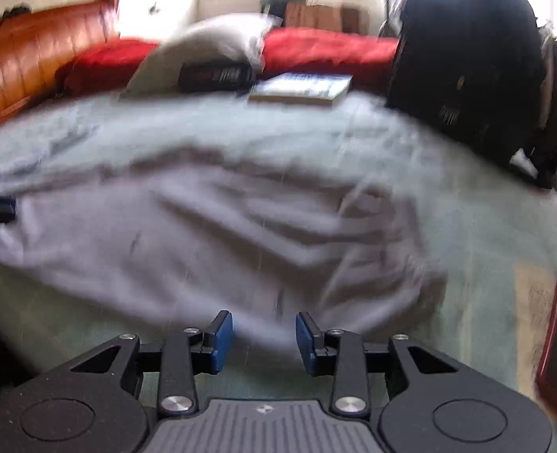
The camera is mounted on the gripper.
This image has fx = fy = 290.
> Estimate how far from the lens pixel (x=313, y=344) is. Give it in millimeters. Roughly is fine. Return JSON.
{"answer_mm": 94}
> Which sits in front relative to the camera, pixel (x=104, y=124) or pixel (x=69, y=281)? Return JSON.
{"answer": "pixel (x=69, y=281)"}
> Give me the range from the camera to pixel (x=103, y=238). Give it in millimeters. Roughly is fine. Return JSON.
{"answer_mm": 220}
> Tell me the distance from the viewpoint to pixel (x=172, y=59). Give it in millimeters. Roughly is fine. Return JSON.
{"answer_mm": 728}
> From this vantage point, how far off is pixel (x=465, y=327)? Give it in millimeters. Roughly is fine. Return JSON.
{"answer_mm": 169}
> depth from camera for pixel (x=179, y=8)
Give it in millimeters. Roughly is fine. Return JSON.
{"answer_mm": 1968}
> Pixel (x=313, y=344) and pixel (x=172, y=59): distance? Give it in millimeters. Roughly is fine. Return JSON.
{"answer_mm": 888}
